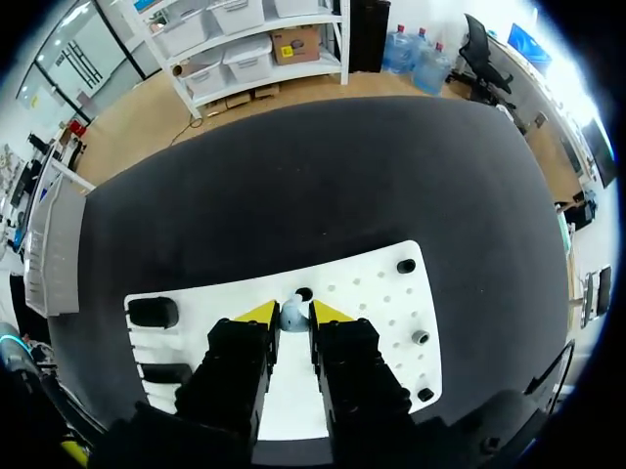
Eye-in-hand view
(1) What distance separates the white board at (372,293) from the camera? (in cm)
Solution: 14.2 cm, roughly.
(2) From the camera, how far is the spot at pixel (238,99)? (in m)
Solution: It's 1.243 m away.
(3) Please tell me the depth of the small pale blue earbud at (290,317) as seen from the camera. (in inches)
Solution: About 3.7 in from the camera.
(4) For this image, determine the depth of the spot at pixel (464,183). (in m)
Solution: Somewhere near 0.164 m.
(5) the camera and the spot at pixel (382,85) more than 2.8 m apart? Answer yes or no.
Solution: No.
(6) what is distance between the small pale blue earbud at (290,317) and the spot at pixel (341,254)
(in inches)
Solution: Approximately 3.1 in.
